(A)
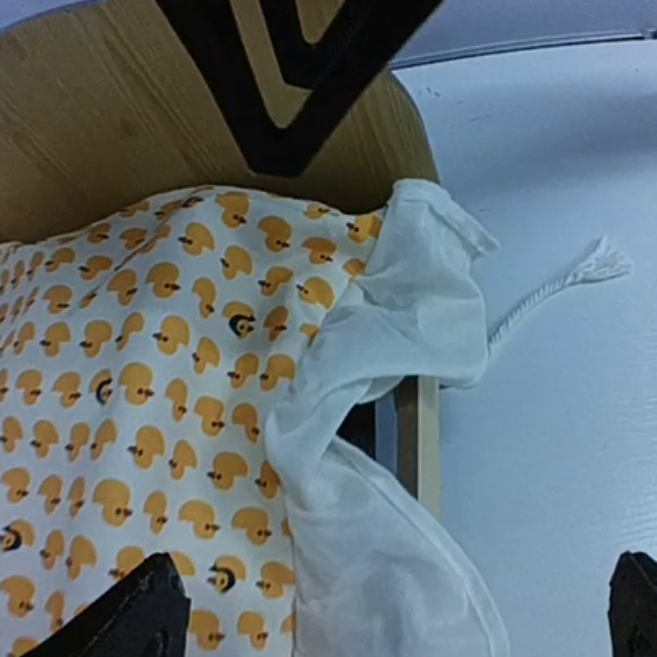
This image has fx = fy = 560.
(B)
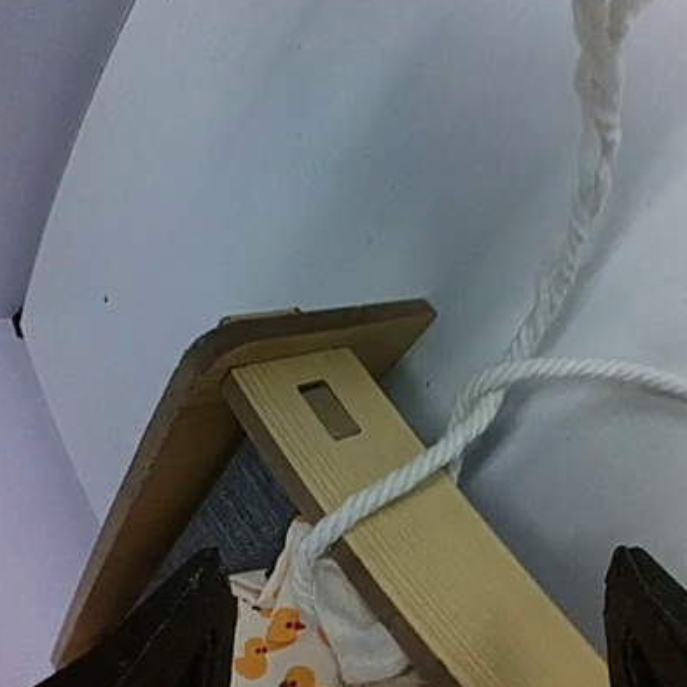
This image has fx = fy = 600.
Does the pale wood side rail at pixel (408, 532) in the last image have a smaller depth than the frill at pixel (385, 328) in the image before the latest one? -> Yep.
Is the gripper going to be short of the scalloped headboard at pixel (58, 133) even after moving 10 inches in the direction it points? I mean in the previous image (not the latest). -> Nope.
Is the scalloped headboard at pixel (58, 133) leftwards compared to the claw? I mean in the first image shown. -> Yep.
